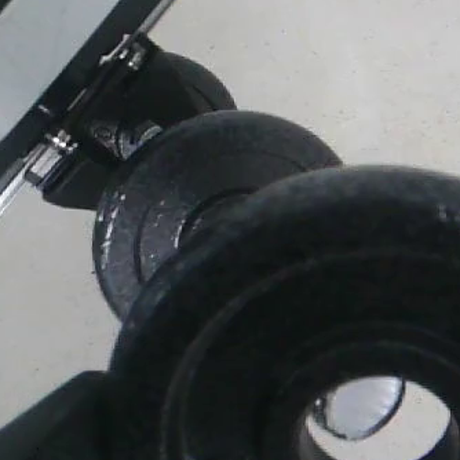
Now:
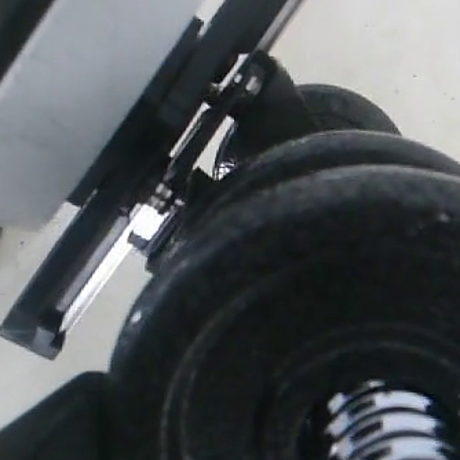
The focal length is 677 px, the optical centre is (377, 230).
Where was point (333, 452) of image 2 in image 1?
moved
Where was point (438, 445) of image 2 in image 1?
moved
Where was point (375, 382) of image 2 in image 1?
moved
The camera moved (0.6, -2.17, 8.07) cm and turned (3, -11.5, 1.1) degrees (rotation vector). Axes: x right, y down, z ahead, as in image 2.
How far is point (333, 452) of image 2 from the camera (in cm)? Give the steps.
Match in image 1: it moved, so can't triangulate
Depth ≈ 8.7 cm
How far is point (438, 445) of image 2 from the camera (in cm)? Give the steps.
Match in image 1: it moved, so can't triangulate
Depth ≈ 8.6 cm
